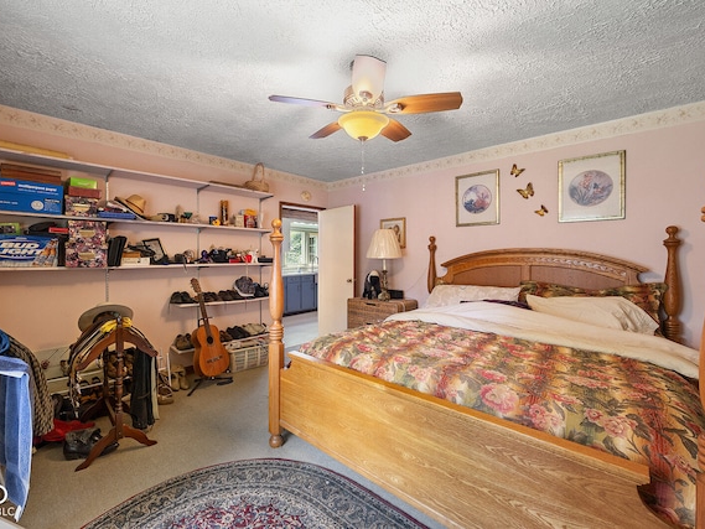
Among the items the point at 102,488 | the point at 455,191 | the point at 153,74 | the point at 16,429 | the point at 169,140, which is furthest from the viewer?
the point at 455,191

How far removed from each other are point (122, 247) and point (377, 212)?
3.00 metres

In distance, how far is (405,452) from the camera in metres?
1.52

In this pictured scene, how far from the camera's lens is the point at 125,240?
2.80 metres

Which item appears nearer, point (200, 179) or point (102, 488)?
point (102, 488)

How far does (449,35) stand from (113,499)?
9.87ft

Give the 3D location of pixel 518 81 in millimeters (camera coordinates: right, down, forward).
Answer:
(1103, -1226, 2189)

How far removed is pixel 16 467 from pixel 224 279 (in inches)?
111

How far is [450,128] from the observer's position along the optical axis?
2.94 meters

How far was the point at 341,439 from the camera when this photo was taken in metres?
1.79

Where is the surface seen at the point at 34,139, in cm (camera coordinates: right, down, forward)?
(-266, -104, 253)

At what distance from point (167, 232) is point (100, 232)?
0.66 meters

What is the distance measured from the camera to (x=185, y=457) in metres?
1.96

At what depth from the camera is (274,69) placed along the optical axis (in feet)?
6.52

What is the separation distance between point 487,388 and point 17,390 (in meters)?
1.75

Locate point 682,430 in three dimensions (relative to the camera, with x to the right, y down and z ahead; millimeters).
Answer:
(1095, 555, 1117)

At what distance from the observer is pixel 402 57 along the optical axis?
6.22 feet

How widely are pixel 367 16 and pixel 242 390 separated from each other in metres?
3.02

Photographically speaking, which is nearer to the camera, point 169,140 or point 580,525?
point 580,525

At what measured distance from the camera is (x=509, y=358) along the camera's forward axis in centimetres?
181

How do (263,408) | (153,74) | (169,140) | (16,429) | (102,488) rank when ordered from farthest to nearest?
(169,140), (263,408), (153,74), (102,488), (16,429)

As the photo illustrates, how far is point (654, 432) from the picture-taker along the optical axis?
1102mm

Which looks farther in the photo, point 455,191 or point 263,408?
point 455,191
